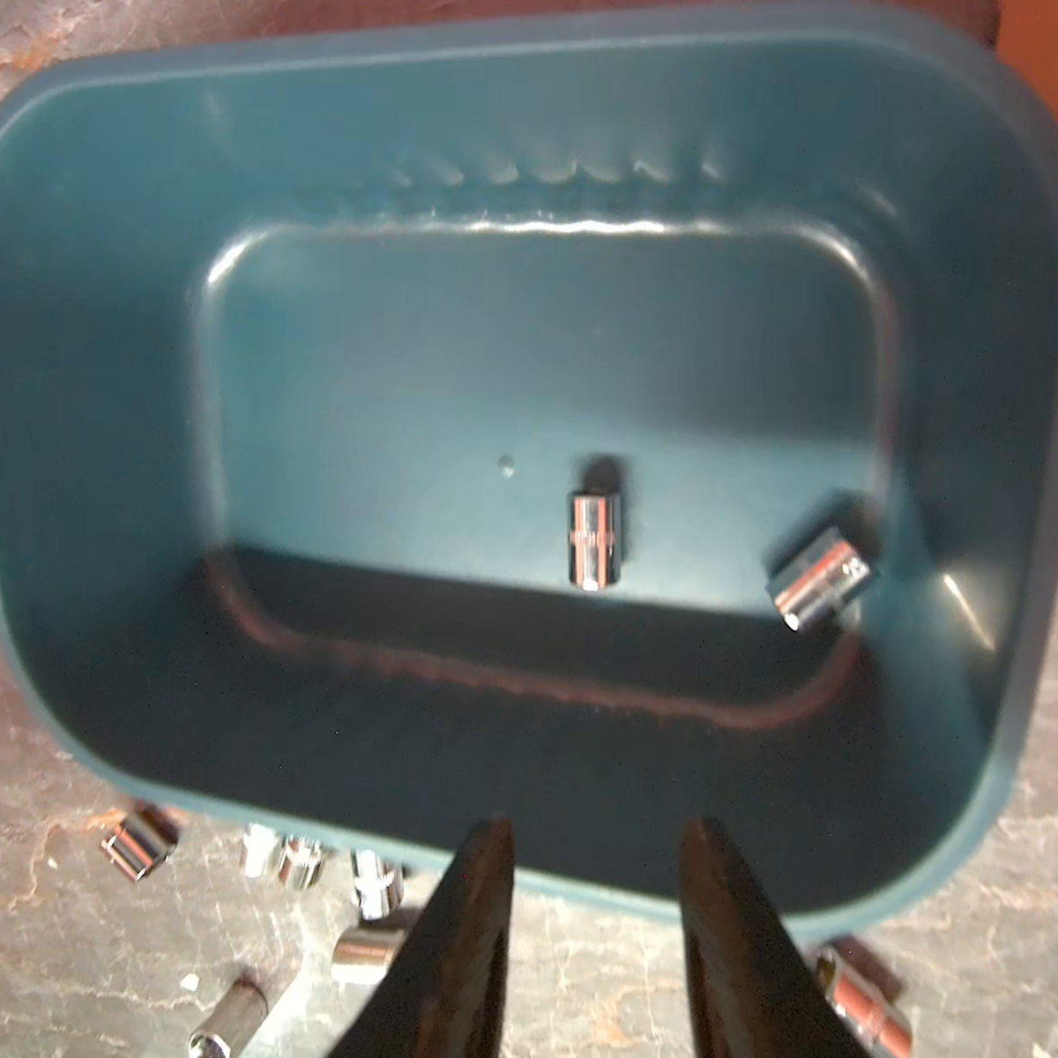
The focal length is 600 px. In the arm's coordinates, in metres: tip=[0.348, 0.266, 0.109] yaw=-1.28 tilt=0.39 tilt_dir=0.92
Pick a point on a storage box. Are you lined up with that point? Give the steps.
Storage box: pixel (53, 383)
Going straight down, the gripper lands at: (660, 647)
Gap right in the picture ≈ -0.164 m
Gap up in the picture ≈ 0.074 m
Picture right, in the arm's axes = (cos(yaw), sin(yaw)) = (cos(-1.28), sin(-1.28)) = (0.287, -0.958)
Picture up, in the arm's axes = (-sin(yaw), cos(yaw)) = (0.958, 0.287)
Move = gap right × picture right + gap up × picture up = -0.164 × (0.287, -0.958) + 0.074 × (0.958, 0.287) = (0.024, 0.178) m
New position = tip + move = (0.348, 0.266) + (0.024, 0.178) = (0.372, 0.444) m
Distance to move = √(0.024² + 0.178²) = 0.180 m
Lined up (within 0.02 m)? 0.180 ≥ 0.02, so no
